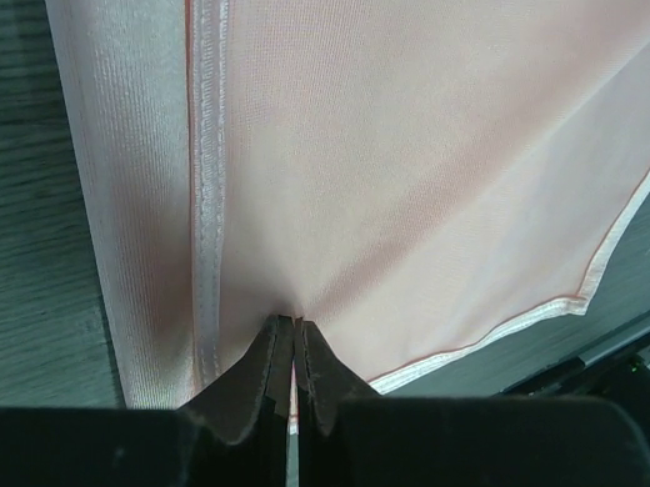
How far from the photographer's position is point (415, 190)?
0.488 feet

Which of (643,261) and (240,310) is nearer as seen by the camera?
(240,310)

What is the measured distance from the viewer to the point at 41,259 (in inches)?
3.83

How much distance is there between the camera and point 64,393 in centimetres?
12.2

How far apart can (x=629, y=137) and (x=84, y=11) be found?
8.09 inches

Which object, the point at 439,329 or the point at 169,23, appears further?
the point at 439,329

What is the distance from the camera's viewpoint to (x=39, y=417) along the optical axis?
32 millimetres

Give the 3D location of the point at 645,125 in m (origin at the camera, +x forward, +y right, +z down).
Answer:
(0.205, 0.129, -0.047)

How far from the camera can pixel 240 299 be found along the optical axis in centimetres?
13.1

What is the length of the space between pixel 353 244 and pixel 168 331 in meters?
0.058

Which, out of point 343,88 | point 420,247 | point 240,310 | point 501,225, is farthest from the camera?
point 501,225

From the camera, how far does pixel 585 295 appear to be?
262 millimetres

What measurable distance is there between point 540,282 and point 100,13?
221mm

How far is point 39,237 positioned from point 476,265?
15.5 cm

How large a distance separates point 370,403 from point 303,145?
8.8 cm

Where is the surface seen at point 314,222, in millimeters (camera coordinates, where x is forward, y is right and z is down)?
(132, -3, -5)

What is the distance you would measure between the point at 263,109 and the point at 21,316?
69 mm

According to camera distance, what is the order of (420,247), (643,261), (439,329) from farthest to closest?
(643,261)
(439,329)
(420,247)

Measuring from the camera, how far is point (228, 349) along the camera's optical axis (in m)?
0.139

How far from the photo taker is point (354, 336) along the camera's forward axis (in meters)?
0.177

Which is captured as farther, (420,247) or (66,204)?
(420,247)

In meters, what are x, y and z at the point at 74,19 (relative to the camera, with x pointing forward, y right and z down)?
(0.075, -0.039, -0.035)

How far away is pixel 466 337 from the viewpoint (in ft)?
0.752
